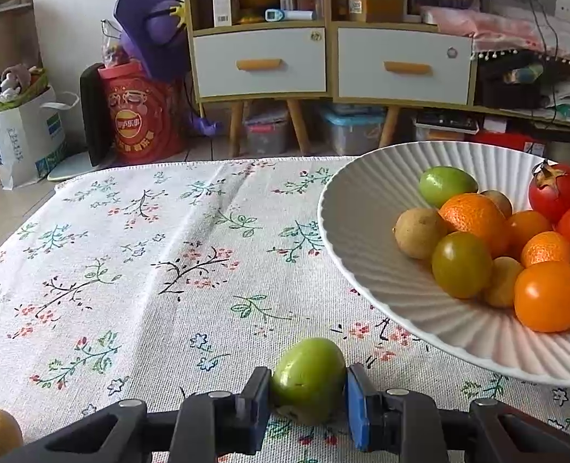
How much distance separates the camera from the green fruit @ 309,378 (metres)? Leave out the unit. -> 0.124
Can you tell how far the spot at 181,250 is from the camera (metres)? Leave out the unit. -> 0.247
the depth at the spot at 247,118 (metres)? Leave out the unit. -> 1.187
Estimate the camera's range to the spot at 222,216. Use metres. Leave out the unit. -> 0.283
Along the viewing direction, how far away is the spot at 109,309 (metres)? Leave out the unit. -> 0.210
